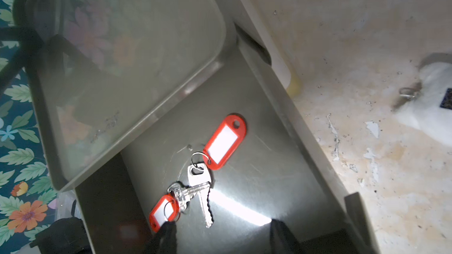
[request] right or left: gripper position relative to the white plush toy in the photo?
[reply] left
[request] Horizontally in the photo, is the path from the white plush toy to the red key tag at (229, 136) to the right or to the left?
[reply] left
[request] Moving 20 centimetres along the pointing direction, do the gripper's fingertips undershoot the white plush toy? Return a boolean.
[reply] false
